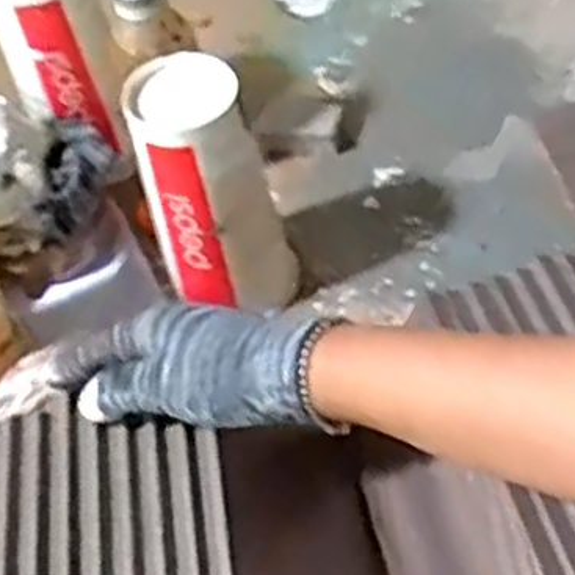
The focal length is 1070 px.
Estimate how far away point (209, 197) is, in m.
0.617
